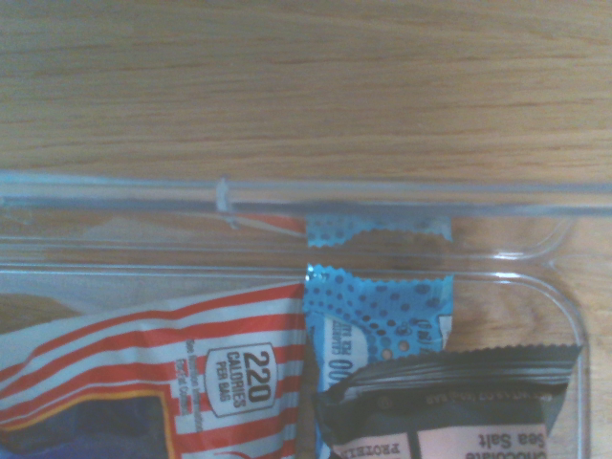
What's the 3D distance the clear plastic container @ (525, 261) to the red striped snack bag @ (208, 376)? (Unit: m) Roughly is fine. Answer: 0.10 m
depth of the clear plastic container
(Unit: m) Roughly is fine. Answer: 0.17 m
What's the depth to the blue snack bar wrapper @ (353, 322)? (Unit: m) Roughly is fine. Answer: 0.16 m
